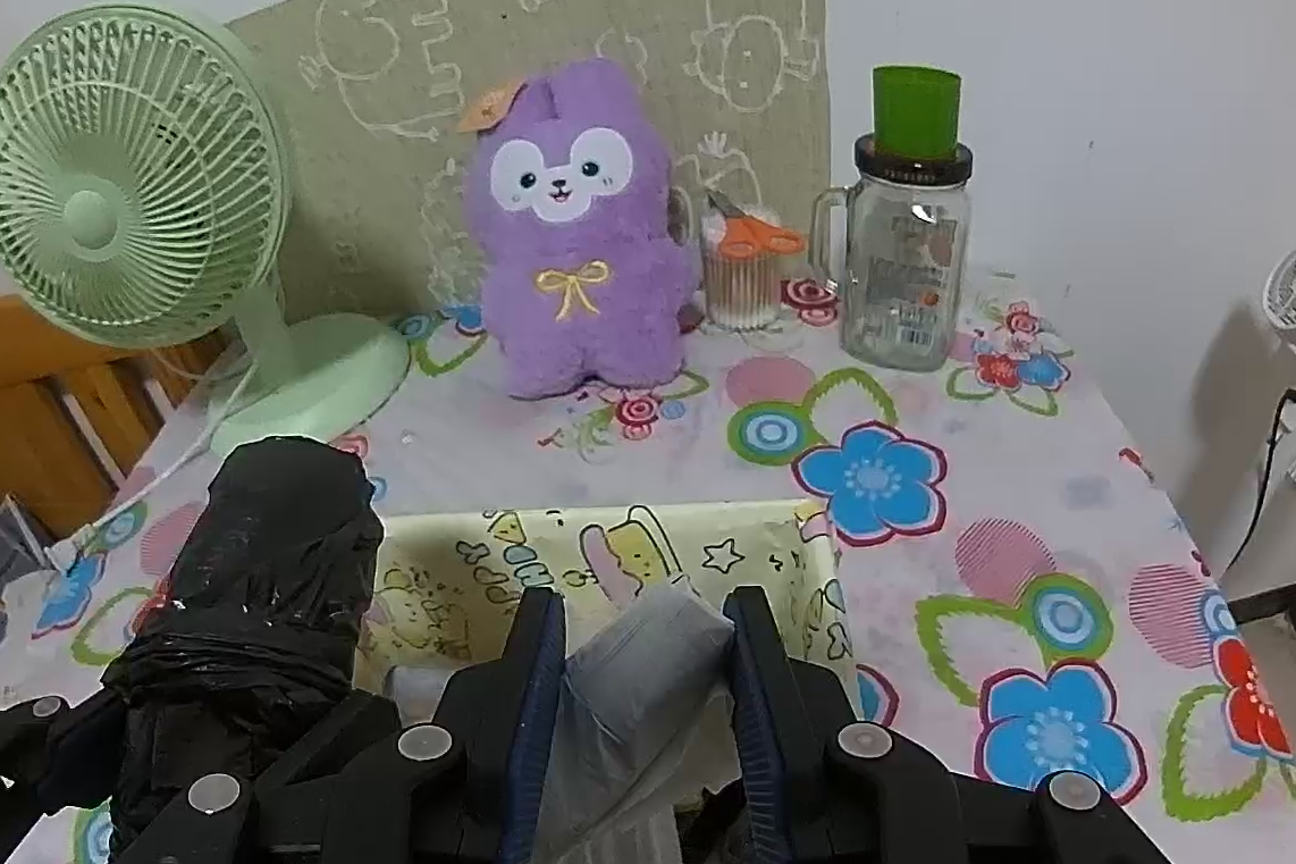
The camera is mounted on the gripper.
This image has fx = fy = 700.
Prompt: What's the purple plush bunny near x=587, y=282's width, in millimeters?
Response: 119 mm

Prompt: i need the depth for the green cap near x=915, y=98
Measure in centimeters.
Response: 33.2 cm

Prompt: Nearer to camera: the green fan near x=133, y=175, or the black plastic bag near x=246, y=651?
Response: the black plastic bag

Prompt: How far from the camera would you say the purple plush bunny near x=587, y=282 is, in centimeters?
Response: 41.2 cm

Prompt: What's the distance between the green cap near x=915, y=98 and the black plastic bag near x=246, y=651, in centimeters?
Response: 38.7 cm

